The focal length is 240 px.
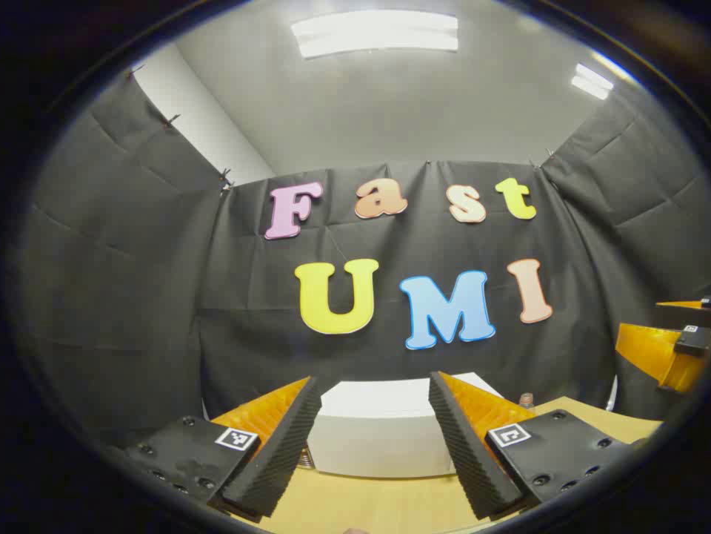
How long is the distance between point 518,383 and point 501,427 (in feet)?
3.157

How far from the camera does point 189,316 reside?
0.826 metres

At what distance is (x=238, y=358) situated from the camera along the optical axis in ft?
2.741

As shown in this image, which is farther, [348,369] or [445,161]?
[445,161]

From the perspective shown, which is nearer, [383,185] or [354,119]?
[383,185]

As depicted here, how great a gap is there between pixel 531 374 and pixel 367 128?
2.699 meters

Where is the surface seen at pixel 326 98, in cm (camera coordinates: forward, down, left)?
(178.2, -190.8, 32.2)

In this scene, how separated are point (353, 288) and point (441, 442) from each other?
734mm

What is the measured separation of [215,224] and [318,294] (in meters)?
0.772

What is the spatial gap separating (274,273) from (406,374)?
0.737 meters

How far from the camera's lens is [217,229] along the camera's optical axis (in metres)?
1.117

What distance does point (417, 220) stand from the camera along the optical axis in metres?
1.076

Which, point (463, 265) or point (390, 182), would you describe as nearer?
point (463, 265)

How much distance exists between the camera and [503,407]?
85 millimetres

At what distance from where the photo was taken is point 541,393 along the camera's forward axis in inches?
24.36

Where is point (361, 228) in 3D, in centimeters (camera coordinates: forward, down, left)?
(110.8, -21.0, -2.5)

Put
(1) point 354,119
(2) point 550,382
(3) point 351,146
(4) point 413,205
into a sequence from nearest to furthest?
1. (2) point 550,382
2. (4) point 413,205
3. (1) point 354,119
4. (3) point 351,146

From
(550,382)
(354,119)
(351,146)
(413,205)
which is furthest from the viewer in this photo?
(351,146)

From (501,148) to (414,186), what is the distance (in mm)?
1814

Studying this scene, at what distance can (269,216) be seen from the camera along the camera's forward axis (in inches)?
46.82

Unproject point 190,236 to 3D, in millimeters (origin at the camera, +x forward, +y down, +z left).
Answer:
(957, -175, 817)

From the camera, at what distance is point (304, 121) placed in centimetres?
207.6

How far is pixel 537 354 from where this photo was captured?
70.5 cm
